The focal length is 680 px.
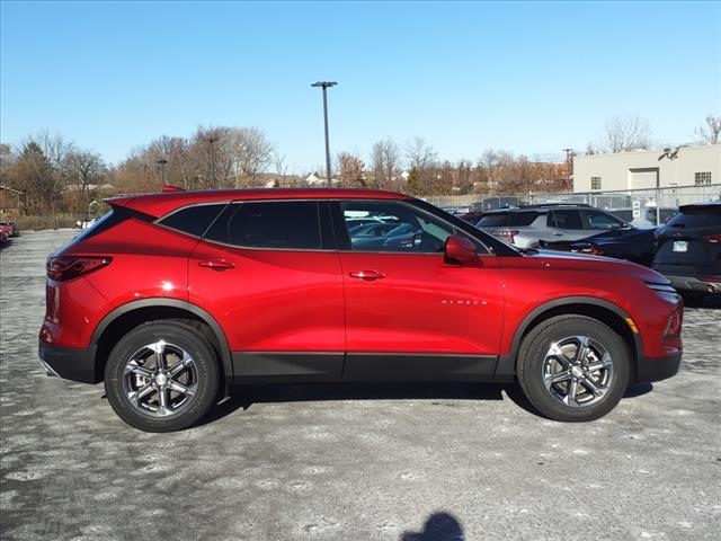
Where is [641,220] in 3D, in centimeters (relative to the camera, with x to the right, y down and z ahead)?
(1021, -182, 2477)

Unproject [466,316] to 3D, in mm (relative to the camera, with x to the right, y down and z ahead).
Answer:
(752, 322, 4812)

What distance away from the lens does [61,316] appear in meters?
4.79

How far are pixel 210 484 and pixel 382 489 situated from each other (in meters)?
1.02

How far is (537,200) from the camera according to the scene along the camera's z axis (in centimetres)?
3625

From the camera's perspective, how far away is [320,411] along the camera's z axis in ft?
17.5

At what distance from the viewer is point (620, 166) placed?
60625 mm

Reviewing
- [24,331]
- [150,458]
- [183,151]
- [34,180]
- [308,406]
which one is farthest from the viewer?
[34,180]

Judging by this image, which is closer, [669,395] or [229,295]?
[229,295]

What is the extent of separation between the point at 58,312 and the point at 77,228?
67990mm

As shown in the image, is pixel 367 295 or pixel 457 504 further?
pixel 367 295

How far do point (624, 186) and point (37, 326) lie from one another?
5897 centimetres

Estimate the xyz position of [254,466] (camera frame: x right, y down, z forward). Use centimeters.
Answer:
(-67, 122, 426)

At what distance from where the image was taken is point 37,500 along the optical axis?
3.82m

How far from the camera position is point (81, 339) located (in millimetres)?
4734

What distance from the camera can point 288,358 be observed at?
4.79 m

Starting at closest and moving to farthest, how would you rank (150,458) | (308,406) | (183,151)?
(150,458), (308,406), (183,151)

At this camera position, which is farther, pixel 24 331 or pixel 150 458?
pixel 24 331

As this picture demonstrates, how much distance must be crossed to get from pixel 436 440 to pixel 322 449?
779 mm

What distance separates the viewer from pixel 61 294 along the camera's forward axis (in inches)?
188

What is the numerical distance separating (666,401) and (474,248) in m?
2.16

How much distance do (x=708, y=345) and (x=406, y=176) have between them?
67494 millimetres

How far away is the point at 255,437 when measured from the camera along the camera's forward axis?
4762 millimetres
